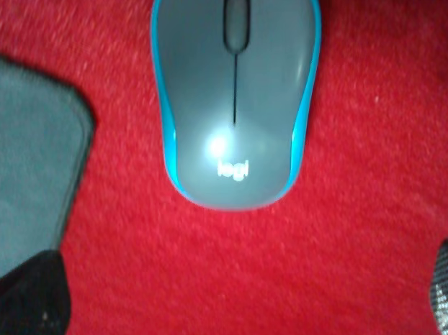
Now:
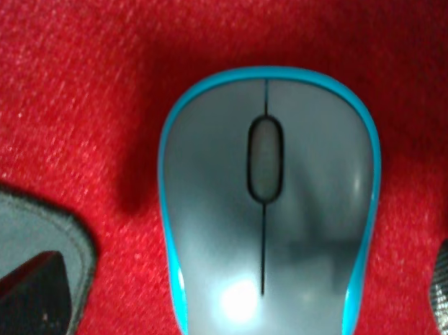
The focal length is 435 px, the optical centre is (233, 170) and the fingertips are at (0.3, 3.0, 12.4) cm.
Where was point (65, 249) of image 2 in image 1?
[68, 119]
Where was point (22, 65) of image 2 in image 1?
out of view
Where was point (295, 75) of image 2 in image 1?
out of view
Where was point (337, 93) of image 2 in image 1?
out of view
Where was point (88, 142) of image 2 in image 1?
[88, 20]
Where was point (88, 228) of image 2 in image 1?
[88, 101]
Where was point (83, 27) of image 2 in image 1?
out of view
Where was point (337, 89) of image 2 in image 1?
out of view
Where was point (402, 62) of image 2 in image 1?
out of view
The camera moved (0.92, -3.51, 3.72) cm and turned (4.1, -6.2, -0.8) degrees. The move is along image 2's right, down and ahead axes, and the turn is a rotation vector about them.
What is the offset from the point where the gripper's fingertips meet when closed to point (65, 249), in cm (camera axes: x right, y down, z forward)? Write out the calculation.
In image 1: (68, 119)
Lens distortion: small
Corrected for the turn = (68, 119) rotated by (-4.1, 6.2, 0.8) degrees = (121, 150)
Disparity in y = 150 - 249 = -99 px
Pixels from centre = 150 - 170 = -20 px
Depth = (focal length × move down - pixels from centre × move ahead) / disparity = (435 × (-3.51) - (-20) × 3.72) / (-99) = (-1526.85 - (-74.4)) / (-99) = -1452.45 / (-99) = 14.7 cm
Right of the camera = (x - centre x) × depth / focal length = (65 - 233) × 14.7 / 435 = -5.7 cm
Down from the camera = (y - centre y) × depth / focal length = (249 - 170) × 14.7 / 435 = 2.7 cm
Offset = (right, down, depth) - fingertips = (-5.7, 2.7, 14.7) - (0.3, 3.0, 12.4) = (-6.0, -0.3, 2.3) cm
Between the fingers? no
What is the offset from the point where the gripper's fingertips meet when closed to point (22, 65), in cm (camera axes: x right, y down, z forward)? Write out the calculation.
In image 1: out of view, so can't triangulate
Depth by eye ≈ 12.3 cm
Right of the camera = (x - centre x) × depth / focal length = (22 - 233) × 12.3 / 435 = -6.0 cm
Down from the camera = (y - centre y) × depth / focal length = (65 - 170) × 12.3 / 435 = -3.0 cm
Offset = (right, down, depth) - fingertips = (-6.0, -3.0, 12.3) - (0.3, 3.0, 12.4) = (-6.3, -6.0, -0.1) cm
Between the fingers? no
